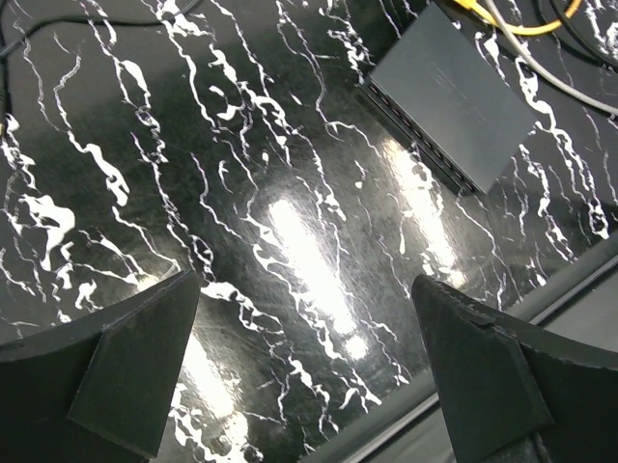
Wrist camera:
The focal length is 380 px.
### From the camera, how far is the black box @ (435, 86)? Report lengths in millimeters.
344 mm

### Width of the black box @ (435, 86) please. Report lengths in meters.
0.105 m

